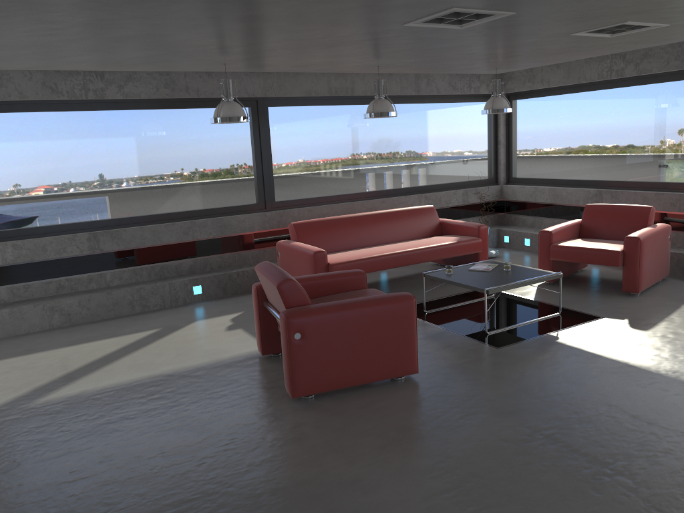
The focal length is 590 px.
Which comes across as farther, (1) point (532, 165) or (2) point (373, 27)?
(1) point (532, 165)

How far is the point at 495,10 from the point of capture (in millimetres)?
3991

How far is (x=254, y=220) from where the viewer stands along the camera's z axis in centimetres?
784

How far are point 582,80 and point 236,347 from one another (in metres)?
6.17

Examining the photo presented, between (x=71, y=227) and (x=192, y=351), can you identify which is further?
(x=71, y=227)

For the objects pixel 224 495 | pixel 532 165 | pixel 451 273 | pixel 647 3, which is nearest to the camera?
pixel 224 495

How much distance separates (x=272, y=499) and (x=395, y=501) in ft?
2.13

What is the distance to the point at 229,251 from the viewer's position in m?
7.73

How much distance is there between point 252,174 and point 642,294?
16.2 ft

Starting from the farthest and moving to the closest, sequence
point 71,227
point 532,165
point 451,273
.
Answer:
point 532,165 > point 71,227 > point 451,273

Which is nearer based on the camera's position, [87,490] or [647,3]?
[87,490]

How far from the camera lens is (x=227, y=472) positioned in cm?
341

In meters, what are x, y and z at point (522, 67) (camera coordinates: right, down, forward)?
(2.34, -2.44, 7.67)

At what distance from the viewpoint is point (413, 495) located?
3.09m

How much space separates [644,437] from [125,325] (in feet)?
16.7

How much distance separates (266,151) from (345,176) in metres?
1.28

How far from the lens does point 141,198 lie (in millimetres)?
7228

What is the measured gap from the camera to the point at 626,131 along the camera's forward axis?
26.5ft

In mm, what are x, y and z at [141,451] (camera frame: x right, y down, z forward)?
(-1257, 1219, 3709)

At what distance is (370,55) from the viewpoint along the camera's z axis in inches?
228

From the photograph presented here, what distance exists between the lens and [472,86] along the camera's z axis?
9.38 meters

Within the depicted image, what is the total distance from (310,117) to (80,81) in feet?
9.69

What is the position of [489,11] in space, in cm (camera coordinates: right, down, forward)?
(99, -165, 399)
